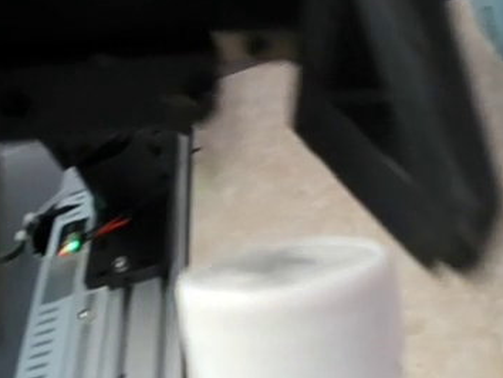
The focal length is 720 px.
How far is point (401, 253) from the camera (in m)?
0.468
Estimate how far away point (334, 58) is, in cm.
14.1
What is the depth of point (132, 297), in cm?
51.0
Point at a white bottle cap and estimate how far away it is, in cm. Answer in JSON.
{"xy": [294, 330], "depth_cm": 7.1}
